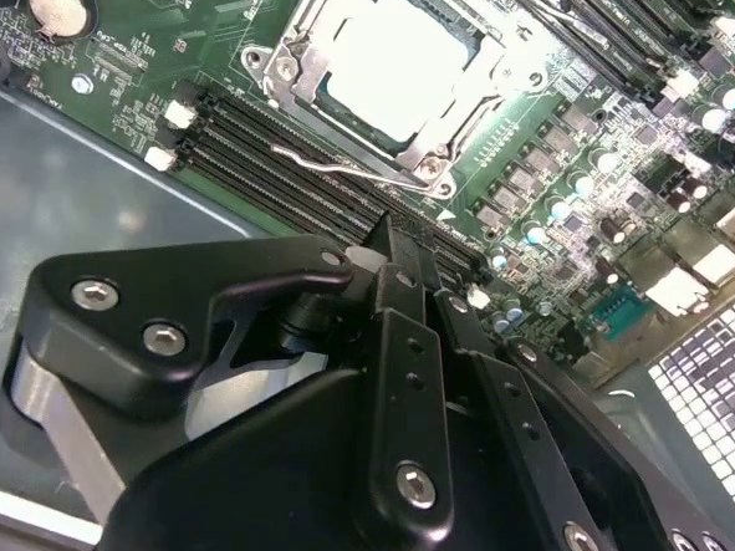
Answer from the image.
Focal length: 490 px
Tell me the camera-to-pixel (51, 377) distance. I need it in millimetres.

71 mm

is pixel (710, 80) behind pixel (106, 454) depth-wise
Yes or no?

yes

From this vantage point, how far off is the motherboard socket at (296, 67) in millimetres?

186 mm

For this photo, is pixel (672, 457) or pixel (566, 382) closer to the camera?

pixel (566, 382)

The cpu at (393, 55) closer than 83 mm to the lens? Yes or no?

no

